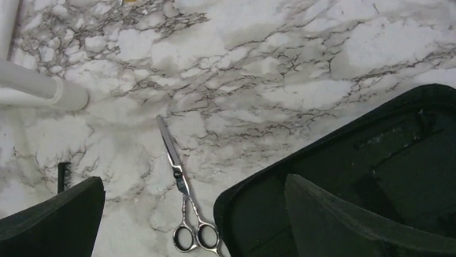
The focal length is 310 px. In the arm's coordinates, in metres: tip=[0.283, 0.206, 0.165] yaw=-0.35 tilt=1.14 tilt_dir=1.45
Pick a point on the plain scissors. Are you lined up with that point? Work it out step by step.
Plain scissors: at (182, 183)
Spot straight below the gripper: (267, 193)
Error right in the picture ≈ -0.090 m
Error up in the picture ≈ 0.014 m
Picture right, in the arm's axes = (cos(yaw), sin(yaw)) = (cos(-0.35), sin(-0.35)) = (0.939, -0.343)
Picture up, in the arm's axes = (-sin(yaw), cos(yaw)) = (0.343, 0.939)
Move = error right × picture right + error up × picture up = -0.090 × (0.939, -0.343) + 0.014 × (0.343, 0.939) = (-0.080, 0.044) m
Target = tip + move = (0.283, 0.206) + (-0.080, 0.044) = (0.203, 0.250) m
Distance to move = √((-0.080)² + 0.044²) = 0.091 m
Lined up (within 0.02 m)? 0.091 ≥ 0.02, so no
